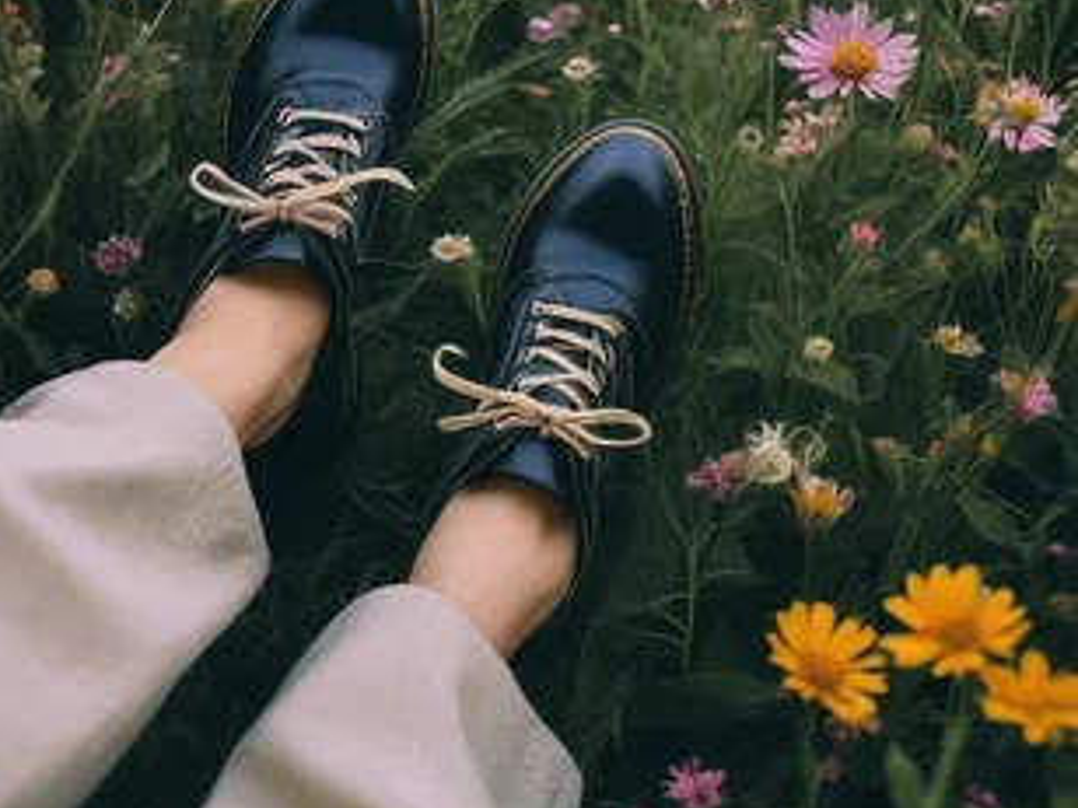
> Do you think the yellow daisy at x=953, y=620 or the spot at pixel x=407, y=445 is closer to the camera?
The yellow daisy at x=953, y=620
> Which object has the greater depth, the black leather shoe at x=323, y=138 or the spot at pixel x=113, y=442?
The black leather shoe at x=323, y=138
> I'd like the distance from the camera to the spot at pixel x=176, y=627. No need to be exact. Don't use digits.
Ninety-two centimetres
